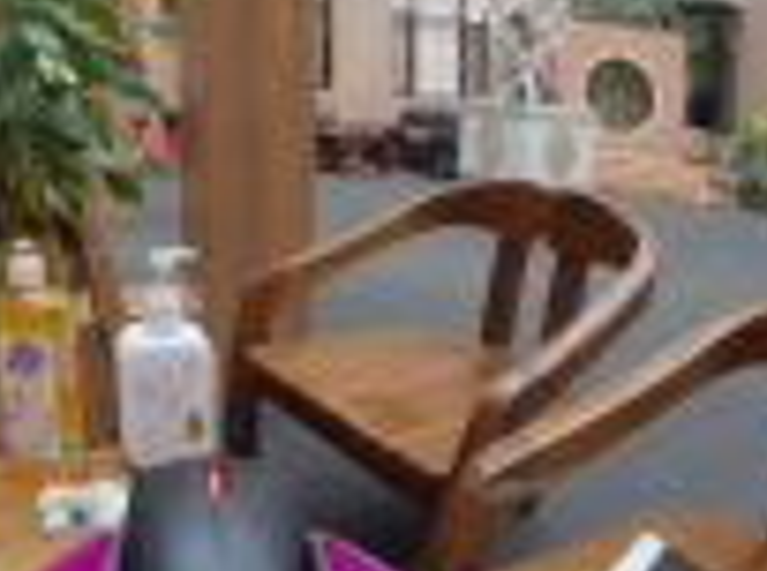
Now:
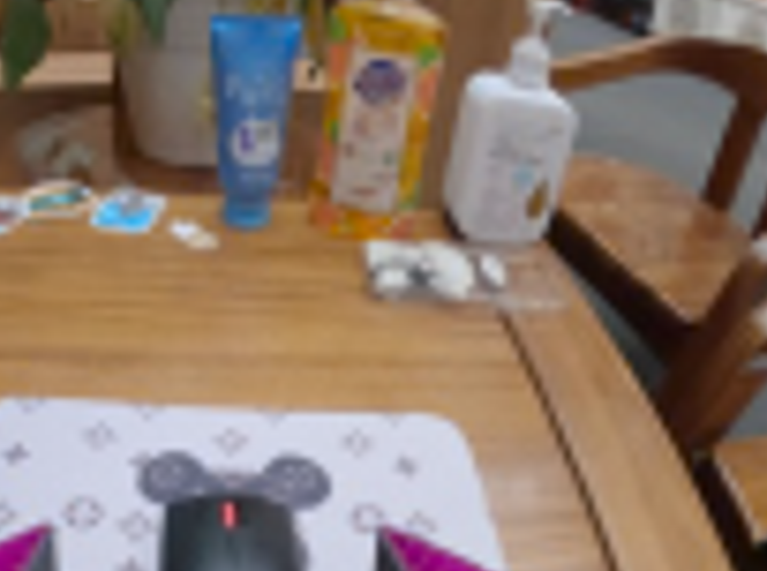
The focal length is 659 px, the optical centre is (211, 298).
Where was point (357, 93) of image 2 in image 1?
[9, 371]
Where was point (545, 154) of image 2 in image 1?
[188, 386]
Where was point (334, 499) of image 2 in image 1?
out of view
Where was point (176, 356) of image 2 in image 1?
out of view
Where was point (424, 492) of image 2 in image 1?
out of view
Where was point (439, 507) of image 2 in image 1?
out of view
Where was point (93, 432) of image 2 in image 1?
out of view
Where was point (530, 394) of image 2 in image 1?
out of view
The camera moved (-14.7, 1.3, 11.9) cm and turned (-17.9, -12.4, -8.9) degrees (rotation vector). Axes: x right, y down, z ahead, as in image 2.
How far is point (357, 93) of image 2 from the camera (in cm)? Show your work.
Match in image 1: (9, 371)
Lens distortion: too large to triangulate
Depth by eye ≈ 43.6 cm
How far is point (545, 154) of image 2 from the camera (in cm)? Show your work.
Match in image 1: (188, 386)
Lens distortion: too large to triangulate
Depth by eye ≈ 44.9 cm
